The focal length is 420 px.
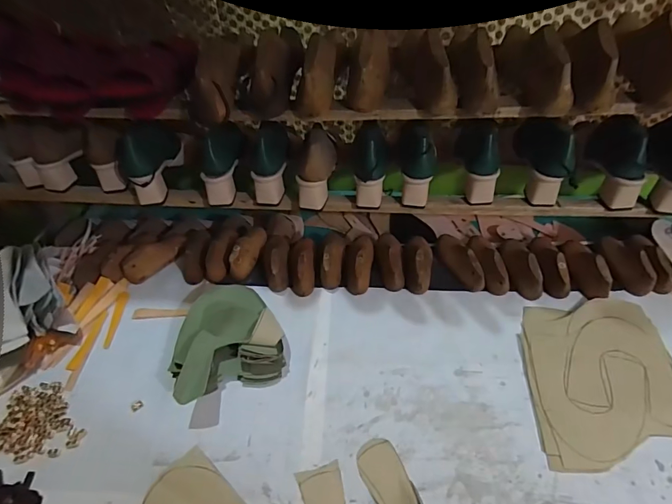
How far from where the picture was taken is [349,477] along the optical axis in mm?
561

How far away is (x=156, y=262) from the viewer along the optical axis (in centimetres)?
83.0

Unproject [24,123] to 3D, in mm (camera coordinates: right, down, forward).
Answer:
(-573, -236, 771)

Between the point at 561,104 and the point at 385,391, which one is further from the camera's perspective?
the point at 385,391

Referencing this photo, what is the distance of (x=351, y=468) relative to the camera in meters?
0.57

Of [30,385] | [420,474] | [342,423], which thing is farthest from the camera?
[30,385]

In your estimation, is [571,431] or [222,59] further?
[222,59]

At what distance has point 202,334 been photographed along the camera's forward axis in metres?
0.67

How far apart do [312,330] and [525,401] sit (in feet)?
1.14

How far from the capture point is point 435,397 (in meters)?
0.63

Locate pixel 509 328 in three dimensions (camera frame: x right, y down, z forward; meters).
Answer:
(0.291, 0.128, 0.701)

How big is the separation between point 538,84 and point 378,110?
0.22 m

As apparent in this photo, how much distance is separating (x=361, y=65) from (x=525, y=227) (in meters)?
0.67

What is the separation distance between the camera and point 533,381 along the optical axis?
2.063 feet

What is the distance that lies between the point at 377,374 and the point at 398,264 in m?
0.20

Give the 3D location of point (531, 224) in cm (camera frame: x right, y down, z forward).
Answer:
(49.6, -7.0, 106.5)

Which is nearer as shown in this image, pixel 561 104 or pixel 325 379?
pixel 561 104

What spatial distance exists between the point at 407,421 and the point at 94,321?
0.58 meters

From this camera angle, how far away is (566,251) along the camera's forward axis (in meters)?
0.78

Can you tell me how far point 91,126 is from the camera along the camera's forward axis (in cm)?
76.3

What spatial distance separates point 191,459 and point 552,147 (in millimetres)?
740

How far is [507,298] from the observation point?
75.1 centimetres

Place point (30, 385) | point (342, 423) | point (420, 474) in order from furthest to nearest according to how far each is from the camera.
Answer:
point (30, 385) > point (342, 423) > point (420, 474)
